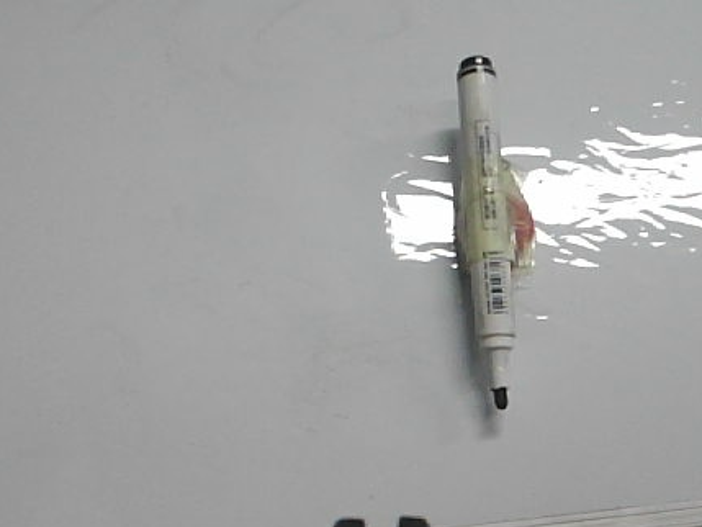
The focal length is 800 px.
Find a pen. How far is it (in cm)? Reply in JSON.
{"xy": [485, 223], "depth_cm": 29.8}
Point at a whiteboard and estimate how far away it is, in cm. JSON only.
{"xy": [161, 331], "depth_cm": 31.1}
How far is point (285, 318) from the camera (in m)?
0.31
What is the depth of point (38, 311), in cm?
31.4
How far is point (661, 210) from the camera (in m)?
0.33
